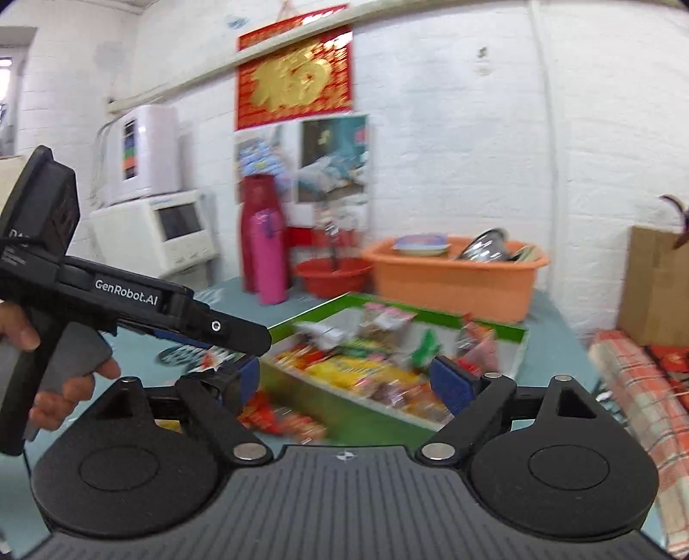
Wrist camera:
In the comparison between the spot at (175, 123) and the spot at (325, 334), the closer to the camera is the spot at (325, 334).
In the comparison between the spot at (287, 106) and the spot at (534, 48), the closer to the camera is the spot at (534, 48).
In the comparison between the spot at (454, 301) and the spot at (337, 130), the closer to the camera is the spot at (454, 301).
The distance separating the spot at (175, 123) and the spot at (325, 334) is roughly 85.0 centimeters.
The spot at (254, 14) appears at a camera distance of 69.6 centimeters.
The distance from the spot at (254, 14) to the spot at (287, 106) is 38.1 centimeters.
